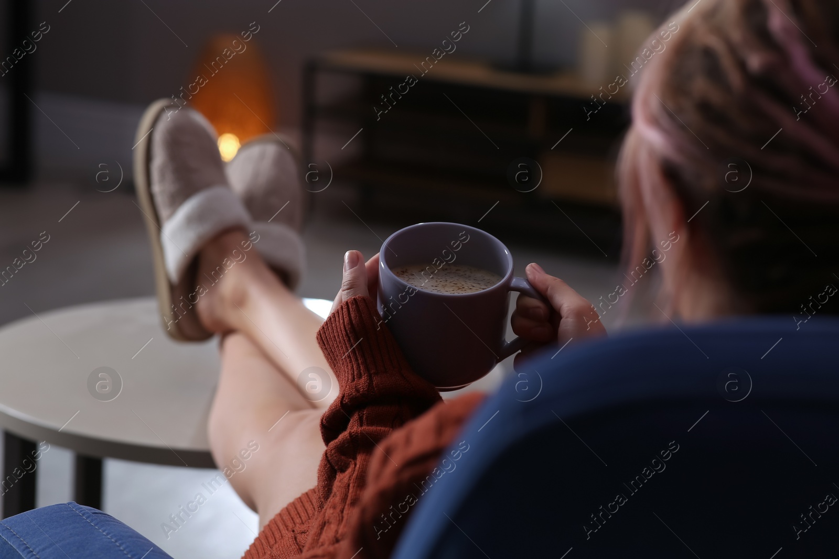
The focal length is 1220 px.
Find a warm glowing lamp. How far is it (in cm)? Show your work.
Position in the image: (233, 91)
Opposite edges: (223, 34), (232, 159)
Span in pixels = √((232 - 223)² + (159 - 34)²) = 125 px
Real span ≈ 24.6 cm
Depth = focal length · real span / span in pixels = 1220 · 24.6 / 125 = 240.1 cm
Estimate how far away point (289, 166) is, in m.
1.355
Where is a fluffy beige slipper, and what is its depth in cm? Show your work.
Position in the image: (181, 207)
Opposite edges: (170, 101), (188, 339)
Span in pixels = √((188 - 170)² + (339 - 101)²) = 239 px
Real span ≈ 23.9 cm
Depth = focal length · real span / span in pixels = 1220 · 23.9 / 239 = 122.0 cm
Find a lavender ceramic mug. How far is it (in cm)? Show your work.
Position in the image: (449, 318)
Opposite edges: (426, 223), (471, 381)
Span in pixels = √((471 - 426)² + (381 - 223)²) = 164 px
Real span ≈ 10.6 cm
Depth = focal length · real span / span in pixels = 1220 · 10.6 / 164 = 78.9 cm
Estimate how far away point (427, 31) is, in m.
2.521
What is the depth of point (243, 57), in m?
2.430
